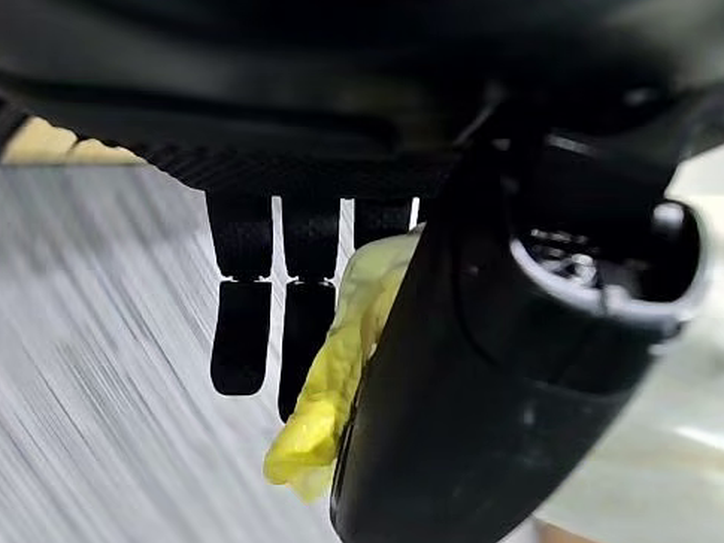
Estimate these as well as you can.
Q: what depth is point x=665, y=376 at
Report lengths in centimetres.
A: The depth is 8 centimetres.
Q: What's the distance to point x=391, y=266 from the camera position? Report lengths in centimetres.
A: I'd say 10 centimetres.
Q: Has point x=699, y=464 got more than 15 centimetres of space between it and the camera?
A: No.
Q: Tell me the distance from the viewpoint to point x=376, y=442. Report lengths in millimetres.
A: The camera is 72 millimetres from point x=376, y=442.
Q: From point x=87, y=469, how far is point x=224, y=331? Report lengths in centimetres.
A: Straight line: 77 centimetres.
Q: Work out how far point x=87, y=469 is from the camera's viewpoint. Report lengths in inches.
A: Maybe 28 inches.
